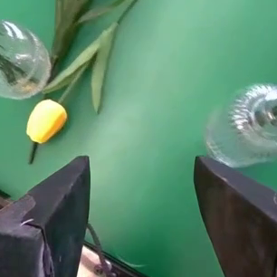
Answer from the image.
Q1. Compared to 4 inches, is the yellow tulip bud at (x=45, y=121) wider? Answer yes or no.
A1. No

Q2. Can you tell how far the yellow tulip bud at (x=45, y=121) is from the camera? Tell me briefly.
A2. Estimated at 12 inches.

